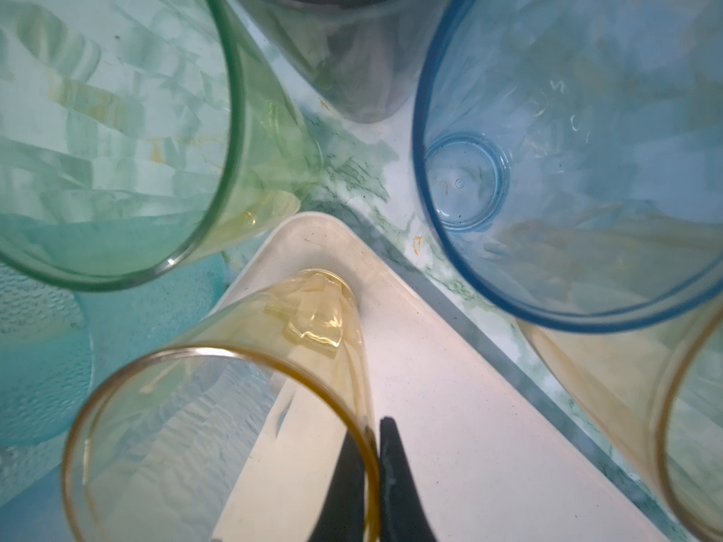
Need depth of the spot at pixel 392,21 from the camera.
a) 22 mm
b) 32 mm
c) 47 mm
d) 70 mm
d) 70 mm
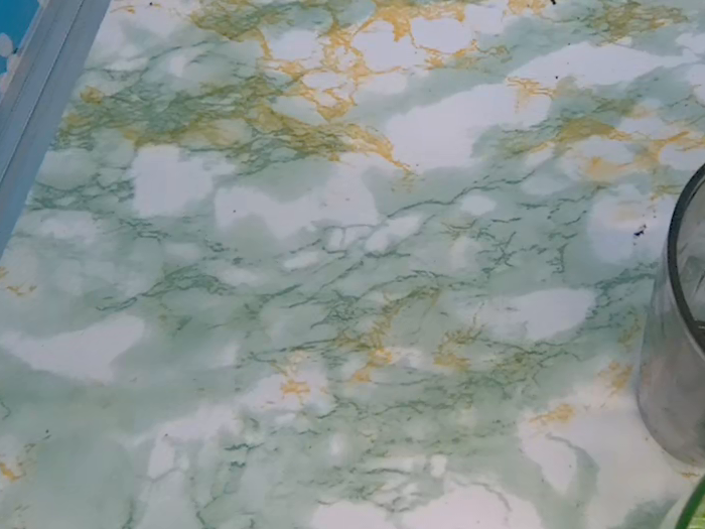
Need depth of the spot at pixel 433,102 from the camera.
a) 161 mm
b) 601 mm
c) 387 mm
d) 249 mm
c) 387 mm
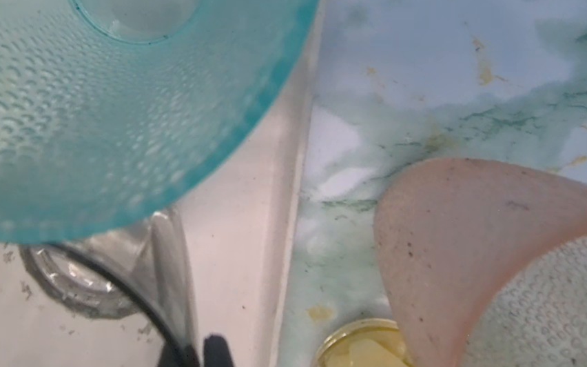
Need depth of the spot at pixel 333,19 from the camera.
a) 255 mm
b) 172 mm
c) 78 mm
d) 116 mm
b) 172 mm
